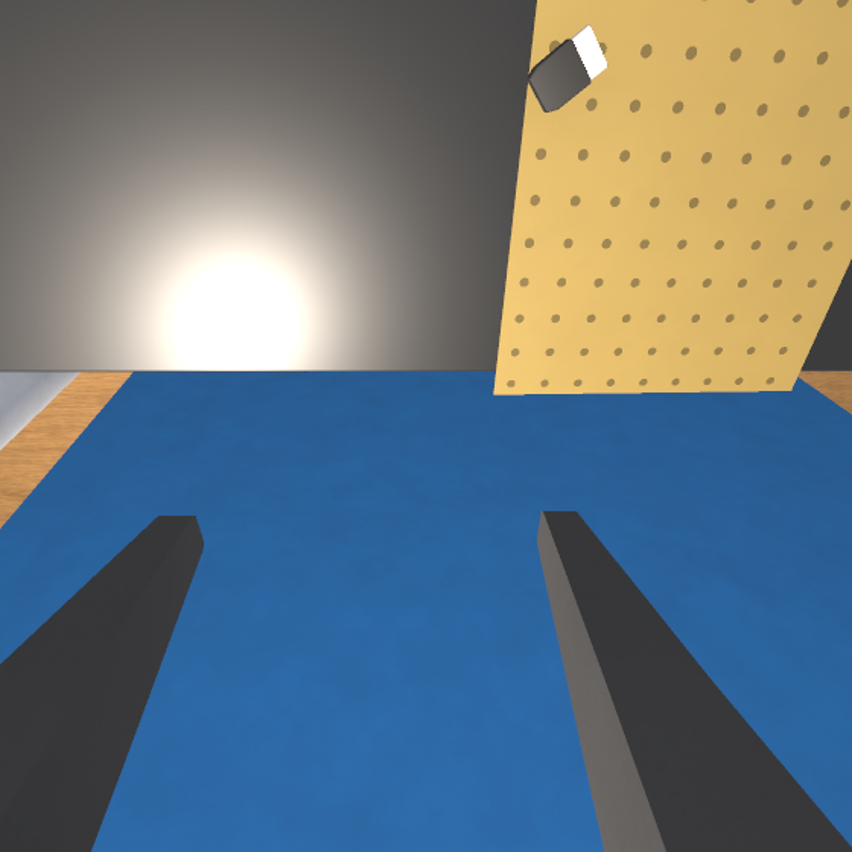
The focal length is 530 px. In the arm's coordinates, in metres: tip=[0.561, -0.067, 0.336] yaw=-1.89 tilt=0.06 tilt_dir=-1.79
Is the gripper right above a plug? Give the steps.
Plug: at (566, 70)
Where the gripper would land: (375, 221)
Offset right in the picture ~ 0.112 m
Offset up in the picture ~ 0.081 m
Picture right, in the arm's axes = (cos(yaw), sin(yaw)) = (cos(-1.89), sin(-1.89)) = (-0.314, -0.949)
Picture up, in the arm's axes = (-sin(yaw), cos(yaw)) = (0.949, -0.314)
Move = offset right * picture right + offset up * picture up = 0.112 * (-0.314, -0.949) + 0.081 * (0.949, -0.314) = (0.042, -0.132) m
Goal = tip + move = (0.561, -0.067) + (0.042, -0.132) = (0.603, -0.199) m
Distance to move = sqrt(0.042**2 + (-0.132)**2) = 0.139 m
Lined up (within 0.02 m)? 0.139 >= 0.02, so no
